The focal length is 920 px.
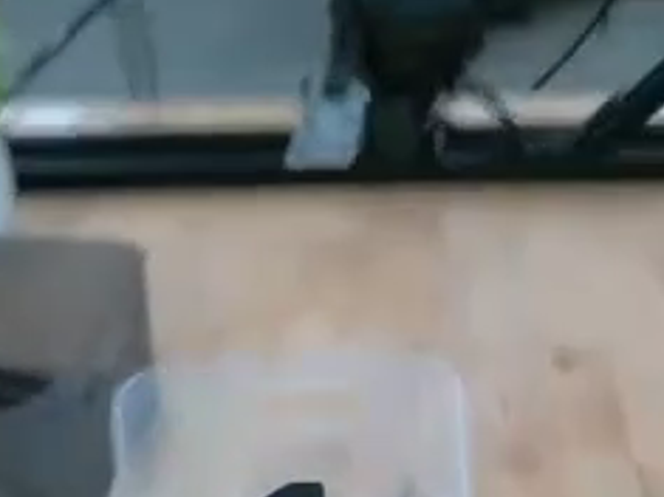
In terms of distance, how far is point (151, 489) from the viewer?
0.440 m

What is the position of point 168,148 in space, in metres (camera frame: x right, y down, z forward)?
(-0.126, -0.077, 0.753)

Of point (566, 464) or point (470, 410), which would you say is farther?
point (470, 410)

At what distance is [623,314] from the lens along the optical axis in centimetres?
53.0

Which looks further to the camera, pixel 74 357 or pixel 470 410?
pixel 74 357

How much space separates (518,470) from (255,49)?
330.4 centimetres

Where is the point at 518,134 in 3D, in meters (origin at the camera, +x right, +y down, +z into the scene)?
(0.144, -0.087, 0.702)

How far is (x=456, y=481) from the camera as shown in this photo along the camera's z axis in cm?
41.9

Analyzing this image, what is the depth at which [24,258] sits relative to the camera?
492mm

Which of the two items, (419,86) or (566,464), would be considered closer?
(566,464)

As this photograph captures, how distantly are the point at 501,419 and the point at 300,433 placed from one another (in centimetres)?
10.3

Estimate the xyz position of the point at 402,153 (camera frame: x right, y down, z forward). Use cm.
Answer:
(5.4, -6.9, 68.9)

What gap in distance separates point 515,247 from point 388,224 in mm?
94

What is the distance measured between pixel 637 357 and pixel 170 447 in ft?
0.835

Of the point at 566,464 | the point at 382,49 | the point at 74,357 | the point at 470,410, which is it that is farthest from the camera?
the point at 382,49

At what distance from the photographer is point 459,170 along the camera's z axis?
68.2cm

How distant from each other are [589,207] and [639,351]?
0.570 ft

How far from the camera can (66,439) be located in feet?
1.316

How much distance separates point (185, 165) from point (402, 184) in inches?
6.47

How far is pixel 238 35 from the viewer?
3.696 m

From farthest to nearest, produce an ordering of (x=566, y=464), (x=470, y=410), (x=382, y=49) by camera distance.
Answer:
1. (x=382, y=49)
2. (x=470, y=410)
3. (x=566, y=464)

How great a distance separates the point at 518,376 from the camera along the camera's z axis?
48.8cm

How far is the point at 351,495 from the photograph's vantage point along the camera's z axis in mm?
422
